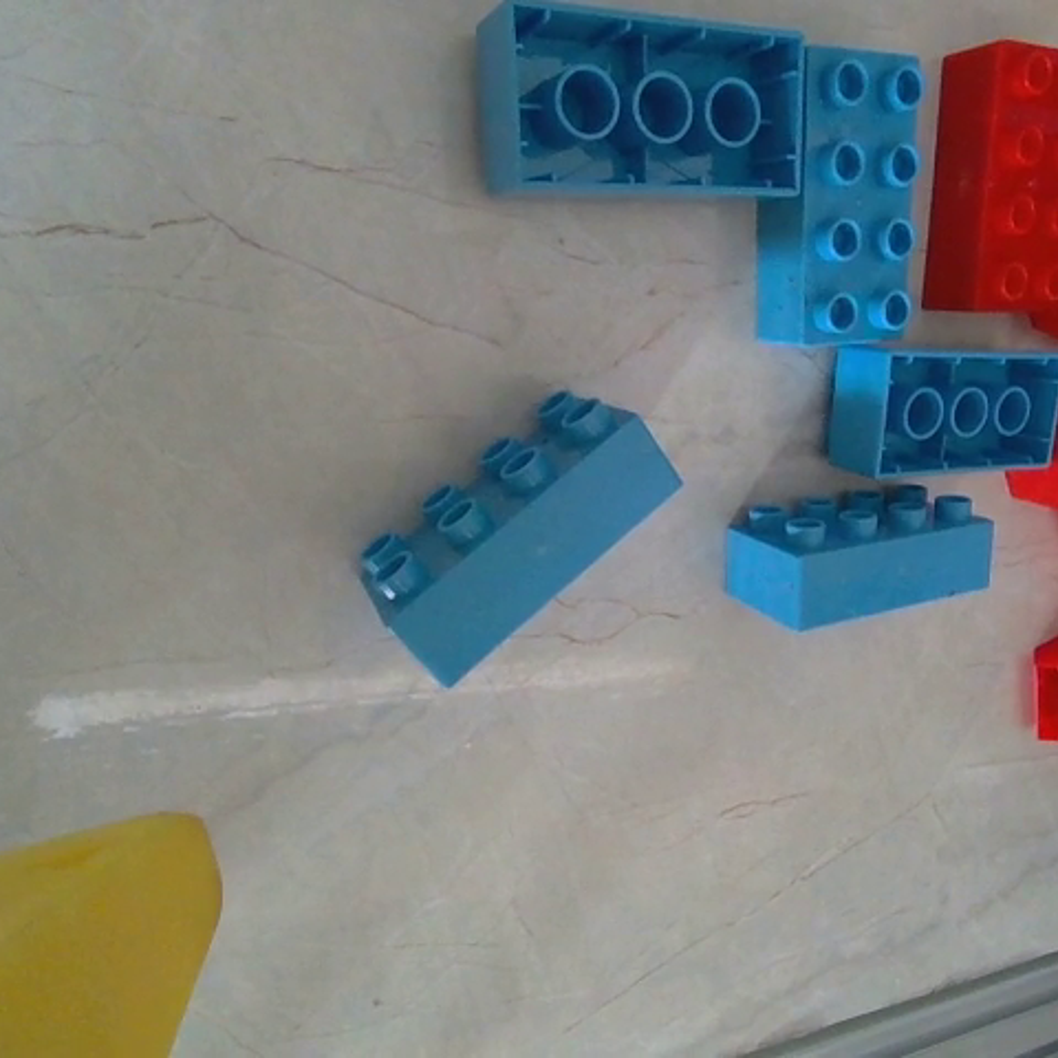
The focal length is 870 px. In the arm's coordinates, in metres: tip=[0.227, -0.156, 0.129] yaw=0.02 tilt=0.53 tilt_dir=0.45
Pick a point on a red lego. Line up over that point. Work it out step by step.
Red lego: pixel (1012, 148)
Going straight down, the gripper lands at: (436, 627)
Offset right in the picture ≈ 0.147 m
Offset up in the picture ≈ 0.097 m
Picture right, in the arm's axes = (cos(yaw), sin(yaw)) = (cos(0.02), sin(0.02)) = (1.000, 0.020)
Picture up, in the arm's axes = (-sin(yaw), cos(yaw)) = (-0.020, 1.000)
Move = offset right × picture right + offset up × picture up = 0.147 × (1.000, 0.020) + 0.097 × (-0.020, 1.000) = (0.145, 0.100) m
Target = tip + move = (0.227, -0.156) + (0.145, 0.100) = (0.372, -0.056) m
Distance to move = √(0.145² + 0.100²) = 0.176 m
Already lined up (within 0.02 m)? 0.176 ≥ 0.02, so no
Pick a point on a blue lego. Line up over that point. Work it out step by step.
Blue lego: pixel (499, 545)
Going straight down, the gripper lands at: (436, 627)
Offset right in the picture ≈ 0.013 m
Offset up in the picture ≈ 0.015 m
Picture right, in the arm's axes = (cos(yaw), sin(yaw)) = (cos(0.02), sin(0.02)) = (1.000, 0.020)
Picture up, in the arm's axes = (-sin(yaw), cos(yaw)) = (-0.020, 1.000)
Move = offset right × picture right + offset up × picture up = 0.013 × (1.000, 0.020) + 0.015 × (-0.020, 1.000) = (0.013, 0.015) m
Target = tip + move = (0.227, -0.156) + (0.013, 0.015) = (0.240, -0.141) m
Distance to move = √(0.013² + 0.015²) = 0.01985 m
Already lined up (within 0.02 m)? 0.01985 < 0.02, so yes
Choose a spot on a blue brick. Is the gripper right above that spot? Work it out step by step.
Blue brick: pixel (836, 243)
Going straight down, the gripper lands at: (436, 627)
Offset right in the picture ≈ 0.098 m
Offset up in the picture ≈ 0.073 m
Picture right, in the arm's axes = (cos(yaw), sin(yaw)) = (cos(0.02), sin(0.02)) = (1.000, 0.020)
Picture up, in the arm's axes = (-sin(yaw), cos(yaw)) = (-0.020, 1.000)
Move = offset right × picture right + offset up × picture up = 0.098 × (1.000, 0.020) + 0.073 × (-0.020, 1.000) = (0.097, 0.075) m
Target = tip + move = (0.227, -0.156) + (0.097, 0.075) = (0.324, -0.081) m
Distance to move = √(0.097² + 0.075²) = 0.123 m
Lined up (within 0.02 m)? 0.123 ≥ 0.02, so no
